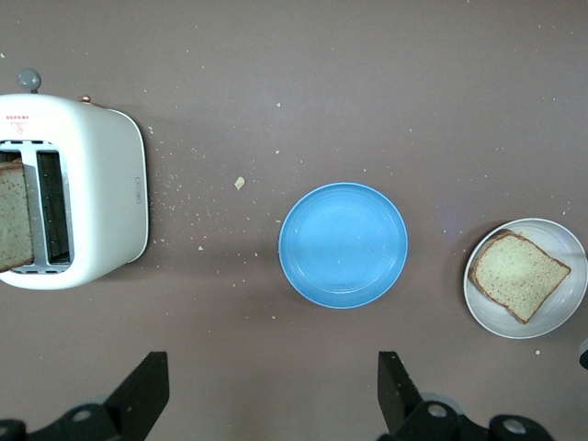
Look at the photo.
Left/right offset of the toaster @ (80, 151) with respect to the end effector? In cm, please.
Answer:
left 22.7
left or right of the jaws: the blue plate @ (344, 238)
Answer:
right
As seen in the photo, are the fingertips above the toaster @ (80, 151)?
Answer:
no
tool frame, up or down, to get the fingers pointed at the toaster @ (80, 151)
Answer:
up
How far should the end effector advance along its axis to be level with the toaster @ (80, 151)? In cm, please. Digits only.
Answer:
23.3
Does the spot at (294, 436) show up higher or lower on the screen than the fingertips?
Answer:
lower
